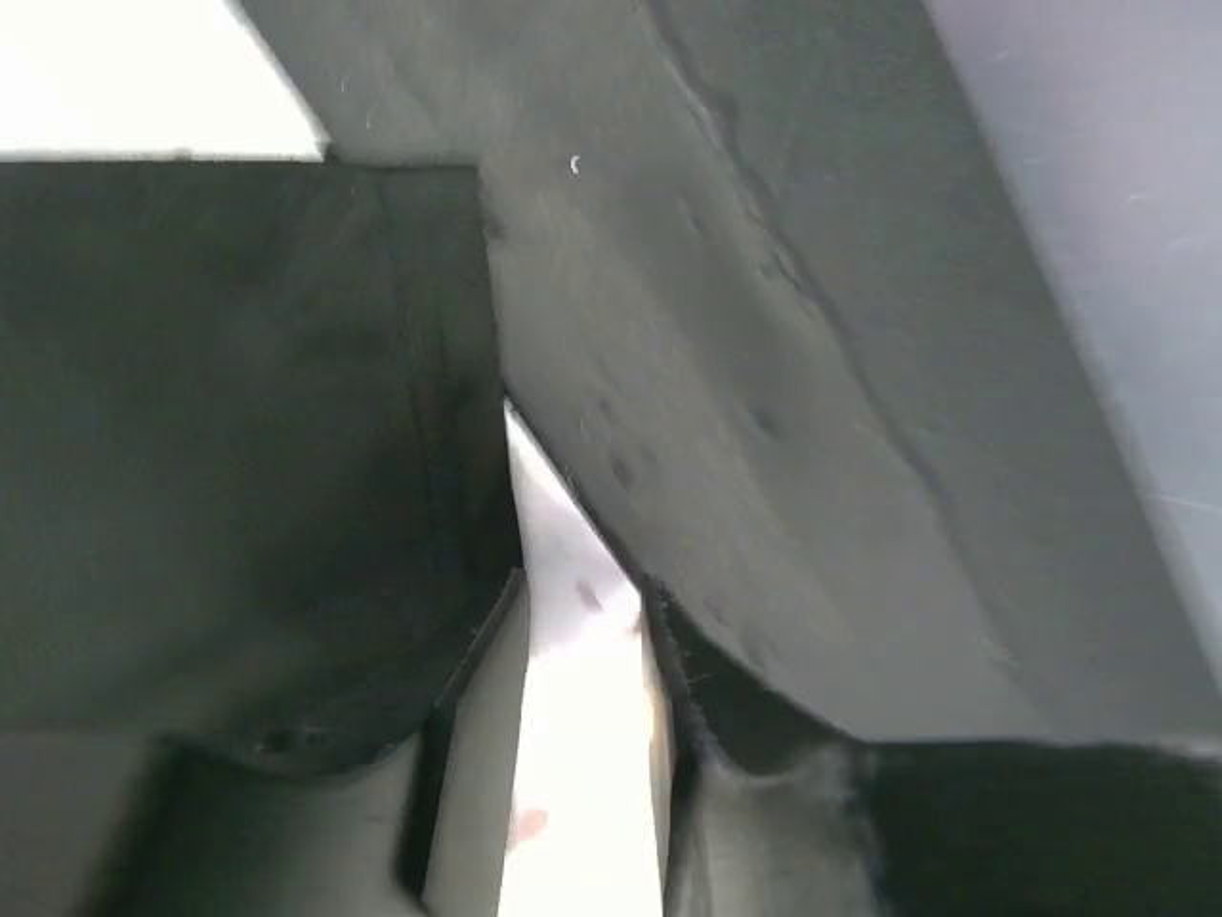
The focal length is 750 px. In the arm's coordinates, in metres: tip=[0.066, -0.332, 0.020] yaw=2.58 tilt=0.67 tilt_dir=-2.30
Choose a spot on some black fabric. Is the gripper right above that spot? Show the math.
Black fabric: at (260, 533)
Going straight down, the gripper lands at: (576, 564)
Gap right in the picture: about -0.064 m
Gap up in the picture: about 0.009 m
Picture right, in the arm's axes = (cos(yaw), sin(yaw)) = (cos(2.58), sin(2.58)) = (-0.846, 0.533)
Picture up, in the arm's axes = (-sin(yaw), cos(yaw)) = (-0.533, -0.846)
Move = gap right * picture right + gap up * picture up = -0.064 * (-0.846, 0.533) + 0.009 * (-0.533, -0.846) = (0.049, -0.042) m
Goal = tip + move = (0.066, -0.332) + (0.049, -0.042) = (0.115, -0.374) m
Length of the move = sqrt(0.049^2 + (-0.042)^2) = 0.065 m
Lined up (within 0.02 m)? 0.065 >= 0.02, so no
